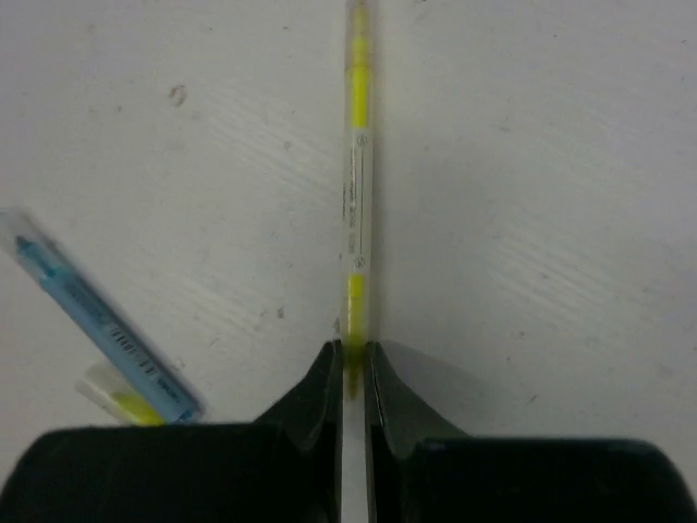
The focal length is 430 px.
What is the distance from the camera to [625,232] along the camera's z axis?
13.6cm

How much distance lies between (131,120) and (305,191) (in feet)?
0.249

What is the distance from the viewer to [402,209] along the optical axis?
0.148 metres

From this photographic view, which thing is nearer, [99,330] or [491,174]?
[491,174]

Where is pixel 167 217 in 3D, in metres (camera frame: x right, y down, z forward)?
(-0.074, -0.020, 0.165)

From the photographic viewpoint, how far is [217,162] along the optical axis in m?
0.159

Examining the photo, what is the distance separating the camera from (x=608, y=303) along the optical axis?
0.139 metres

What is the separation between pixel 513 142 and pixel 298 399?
4.15 inches

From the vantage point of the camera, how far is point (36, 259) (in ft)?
0.569

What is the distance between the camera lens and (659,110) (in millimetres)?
131

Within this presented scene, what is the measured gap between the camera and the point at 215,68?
0.156m

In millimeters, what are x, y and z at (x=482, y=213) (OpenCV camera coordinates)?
(42, -19, 143)

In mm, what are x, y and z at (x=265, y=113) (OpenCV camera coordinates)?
(-33, -56, 154)

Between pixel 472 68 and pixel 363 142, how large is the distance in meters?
0.043

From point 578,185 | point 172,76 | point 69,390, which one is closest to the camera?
point 578,185

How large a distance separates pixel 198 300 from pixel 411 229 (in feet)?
0.282

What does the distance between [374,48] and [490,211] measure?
0.224 feet

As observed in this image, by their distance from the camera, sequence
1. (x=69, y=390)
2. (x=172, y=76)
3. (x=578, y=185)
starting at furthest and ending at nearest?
(x=69, y=390)
(x=172, y=76)
(x=578, y=185)

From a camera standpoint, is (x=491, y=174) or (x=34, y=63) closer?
(x=491, y=174)

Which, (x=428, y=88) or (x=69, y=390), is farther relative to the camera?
(x=69, y=390)

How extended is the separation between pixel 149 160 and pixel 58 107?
0.046 m

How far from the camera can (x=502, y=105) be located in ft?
0.457

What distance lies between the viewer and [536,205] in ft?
0.460
